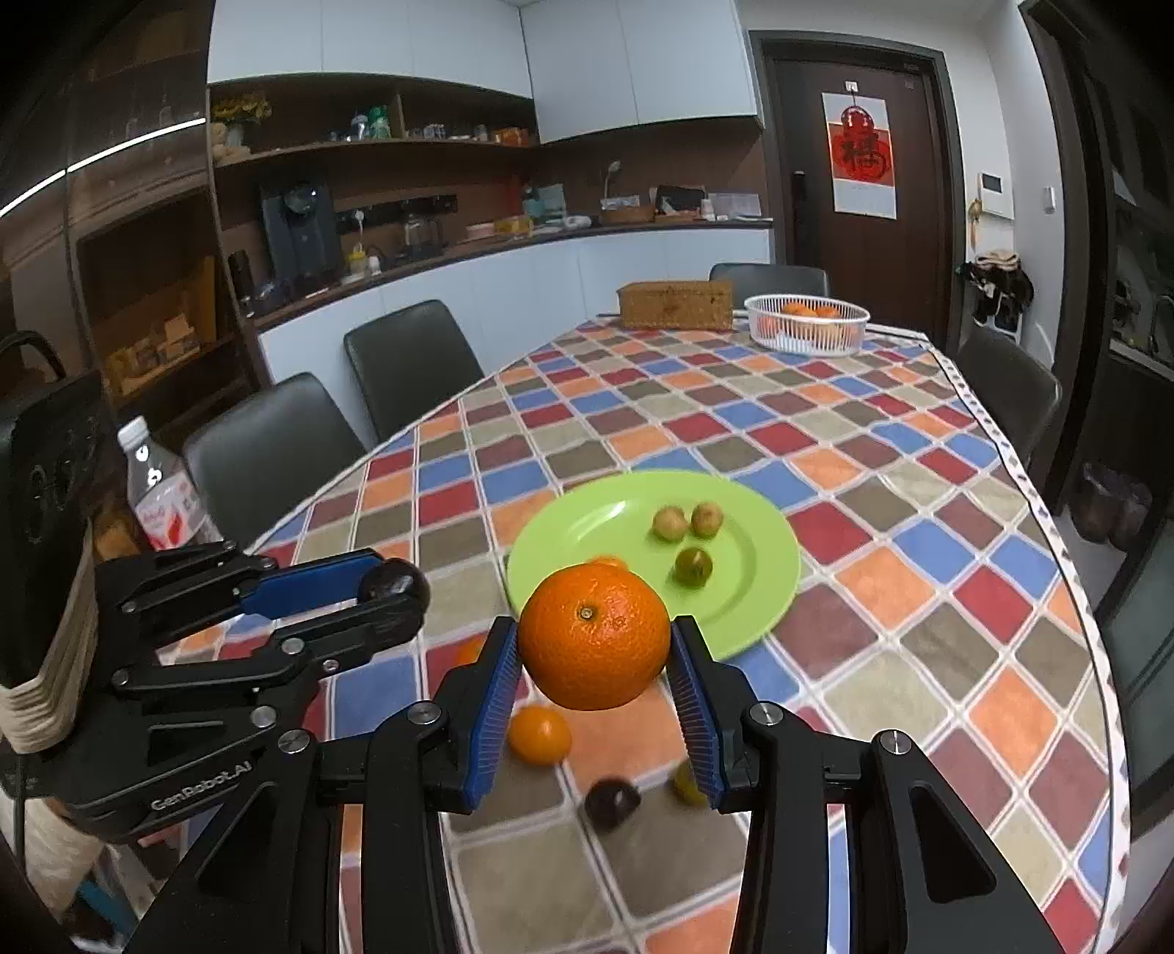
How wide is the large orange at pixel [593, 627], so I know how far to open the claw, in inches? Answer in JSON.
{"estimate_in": 1.5}
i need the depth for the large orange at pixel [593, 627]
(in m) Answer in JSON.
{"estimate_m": 0.105}
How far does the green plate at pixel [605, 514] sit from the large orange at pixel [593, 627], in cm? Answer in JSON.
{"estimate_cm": 29.1}
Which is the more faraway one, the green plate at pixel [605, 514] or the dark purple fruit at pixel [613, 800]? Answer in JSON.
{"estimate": "green plate"}
